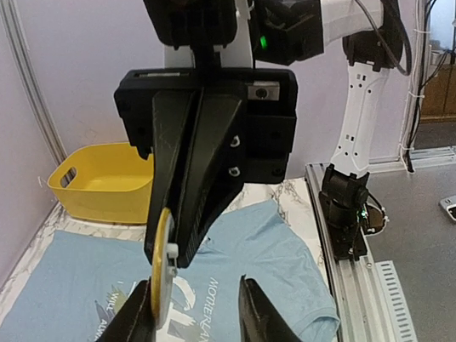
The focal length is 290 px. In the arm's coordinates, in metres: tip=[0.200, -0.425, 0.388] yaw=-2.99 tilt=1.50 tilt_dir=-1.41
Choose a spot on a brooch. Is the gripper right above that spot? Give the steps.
Brooch: pixel (162, 268)
Spot straight below the gripper: below the image
Gap right in the image ≈ -0.011 m
Gap up in the image ≈ 0.004 m
Image right, in the arm's axes = (cos(yaw), sin(yaw)) = (cos(-2.99), sin(-2.99)) = (-0.989, -0.151)
Image up, in the arm's axes = (-sin(yaw), cos(yaw)) = (0.151, -0.989)
Move = gap right × image right + gap up × image up = -0.011 × (-0.989, -0.151) + 0.004 × (0.151, -0.989) = (0.011, -0.002) m
Goal = tip + move = (0.200, -0.425) + (0.011, -0.002) = (0.211, -0.427) m
Length of the move = √(0.011² + (-0.002)²) = 0.011 m
Lined up (within 0.02 m)? 0.011 < 0.02, so yes
